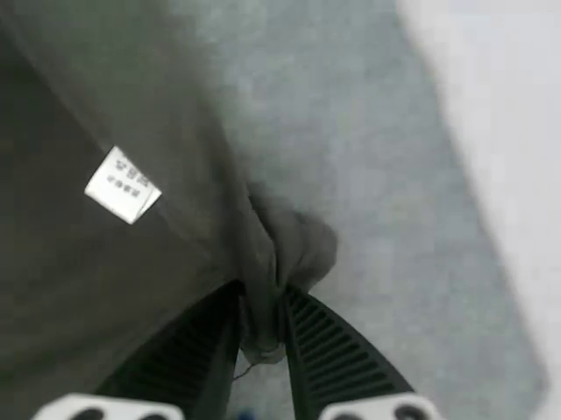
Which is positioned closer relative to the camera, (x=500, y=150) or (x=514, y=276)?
(x=500, y=150)

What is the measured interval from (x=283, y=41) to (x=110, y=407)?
9.53 inches

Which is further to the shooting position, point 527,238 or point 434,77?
point 527,238

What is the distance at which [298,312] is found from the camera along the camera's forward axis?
108 millimetres

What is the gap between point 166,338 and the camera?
0.095 meters

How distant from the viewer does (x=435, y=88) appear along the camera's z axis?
0.336m

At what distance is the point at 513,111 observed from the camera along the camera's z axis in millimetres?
371

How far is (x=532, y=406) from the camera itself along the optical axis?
1.671 ft

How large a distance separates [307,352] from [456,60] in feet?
1.061

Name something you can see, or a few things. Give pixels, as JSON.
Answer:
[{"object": "small white label", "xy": [124, 184]}]

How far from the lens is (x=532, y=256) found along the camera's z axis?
43.7 centimetres

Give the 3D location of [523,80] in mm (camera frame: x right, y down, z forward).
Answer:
(212, -118, 359)

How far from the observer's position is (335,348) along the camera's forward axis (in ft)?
0.306

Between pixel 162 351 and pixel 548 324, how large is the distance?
518 millimetres

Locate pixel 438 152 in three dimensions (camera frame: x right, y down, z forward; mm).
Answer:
(132, -51, 350)

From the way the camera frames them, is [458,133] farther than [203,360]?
Yes

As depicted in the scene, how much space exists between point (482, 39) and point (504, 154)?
0.112 m

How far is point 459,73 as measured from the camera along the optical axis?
342 millimetres
